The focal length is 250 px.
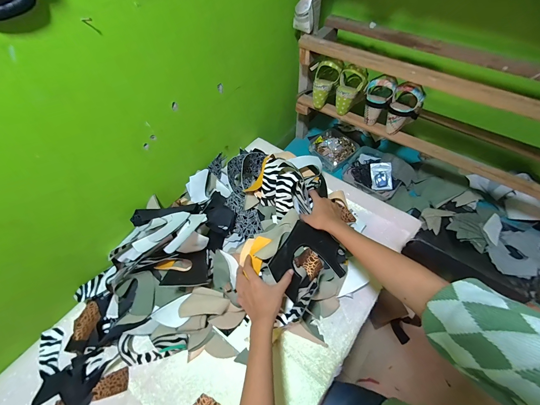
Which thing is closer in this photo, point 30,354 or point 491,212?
point 30,354

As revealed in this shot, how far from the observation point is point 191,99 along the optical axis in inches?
24.67

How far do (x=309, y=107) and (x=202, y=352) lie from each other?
83.0cm

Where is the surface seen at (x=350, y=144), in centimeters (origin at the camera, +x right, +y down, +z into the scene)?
(32.5, -23.6, 103.2)

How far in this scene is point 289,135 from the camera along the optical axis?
116.2cm

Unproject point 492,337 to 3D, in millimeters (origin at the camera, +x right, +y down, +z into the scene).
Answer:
(220, 133, 252)

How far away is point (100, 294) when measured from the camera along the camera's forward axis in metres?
0.631

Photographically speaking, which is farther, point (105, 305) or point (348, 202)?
point (348, 202)

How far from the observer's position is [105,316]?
638 millimetres

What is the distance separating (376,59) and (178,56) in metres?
0.507

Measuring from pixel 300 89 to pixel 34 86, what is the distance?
793 mm

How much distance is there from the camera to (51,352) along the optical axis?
0.597 metres

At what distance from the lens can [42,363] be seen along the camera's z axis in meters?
0.583

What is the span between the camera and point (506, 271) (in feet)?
2.555

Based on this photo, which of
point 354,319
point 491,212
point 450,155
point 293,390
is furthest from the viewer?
point 491,212

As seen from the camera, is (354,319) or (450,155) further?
(450,155)

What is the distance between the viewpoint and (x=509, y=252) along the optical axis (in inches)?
31.81

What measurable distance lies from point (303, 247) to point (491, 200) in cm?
80.4

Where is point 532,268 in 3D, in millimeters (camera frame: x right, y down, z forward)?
(794, 201, 771)

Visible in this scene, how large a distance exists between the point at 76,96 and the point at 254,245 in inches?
16.99

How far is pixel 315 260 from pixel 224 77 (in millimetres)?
533

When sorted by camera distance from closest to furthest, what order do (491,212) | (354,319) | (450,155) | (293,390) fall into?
1. (293,390)
2. (354,319)
3. (450,155)
4. (491,212)

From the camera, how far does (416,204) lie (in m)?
0.929
